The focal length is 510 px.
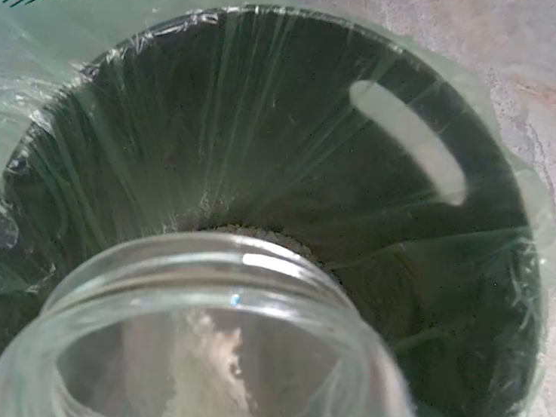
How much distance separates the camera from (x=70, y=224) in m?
0.233

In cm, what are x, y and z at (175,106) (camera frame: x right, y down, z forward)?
(-5.1, -4.5, 25.0)

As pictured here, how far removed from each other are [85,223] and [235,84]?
9.6 centimetres

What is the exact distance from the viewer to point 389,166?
250mm

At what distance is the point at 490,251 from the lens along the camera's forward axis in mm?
209

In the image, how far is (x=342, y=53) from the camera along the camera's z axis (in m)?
0.230

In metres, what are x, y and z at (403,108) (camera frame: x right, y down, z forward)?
(0.050, -0.037, 0.232)

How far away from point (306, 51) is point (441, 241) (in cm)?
9.5

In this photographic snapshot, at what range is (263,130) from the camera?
27.8 centimetres

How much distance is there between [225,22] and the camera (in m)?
0.218

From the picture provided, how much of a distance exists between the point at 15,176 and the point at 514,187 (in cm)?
19.1

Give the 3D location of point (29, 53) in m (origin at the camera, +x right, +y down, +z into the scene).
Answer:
(-0.103, -0.059, 0.205)

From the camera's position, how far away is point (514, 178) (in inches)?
8.08

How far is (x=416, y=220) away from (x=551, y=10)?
40.1 cm

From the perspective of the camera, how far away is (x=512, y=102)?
1.697 feet

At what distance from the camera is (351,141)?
0.851ft
